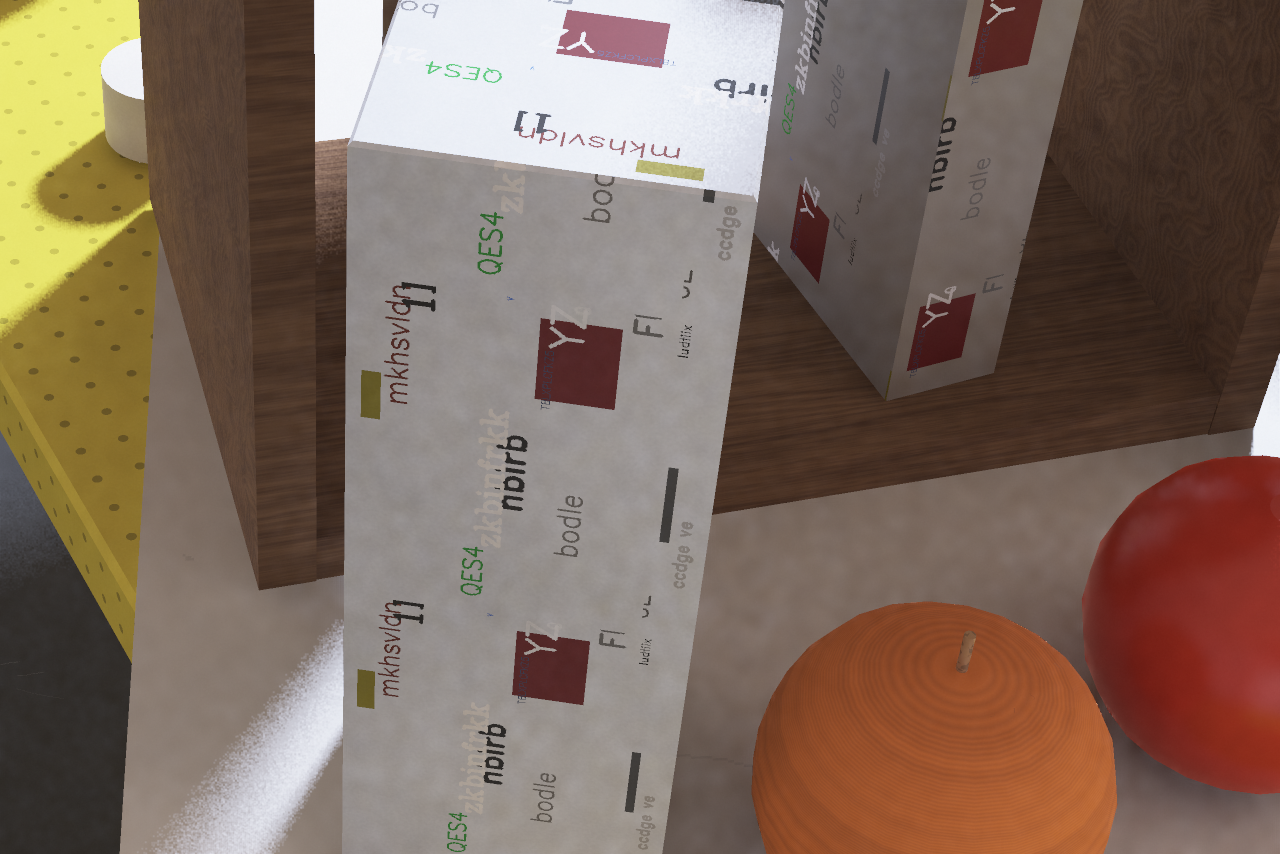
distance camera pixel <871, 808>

approximately 50.2 centimetres

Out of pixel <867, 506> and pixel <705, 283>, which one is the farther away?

pixel <867, 506>

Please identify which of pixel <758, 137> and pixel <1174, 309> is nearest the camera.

pixel <758, 137>

